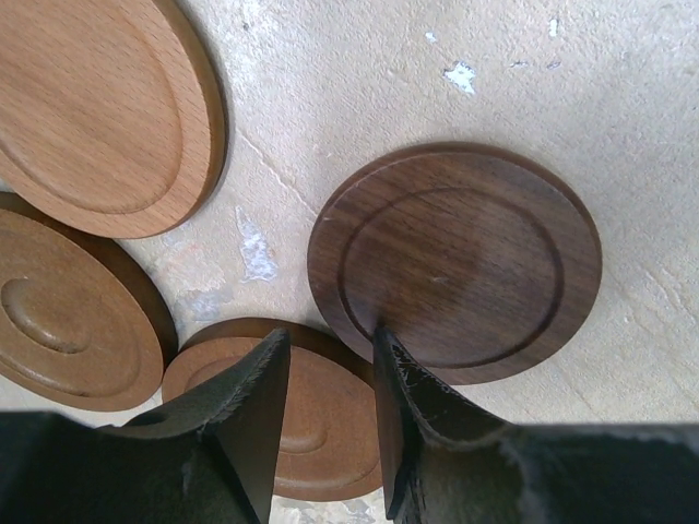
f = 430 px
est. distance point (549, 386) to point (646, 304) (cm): 4.6
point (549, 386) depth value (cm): 15.8
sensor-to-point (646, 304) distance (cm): 13.1
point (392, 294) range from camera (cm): 14.1
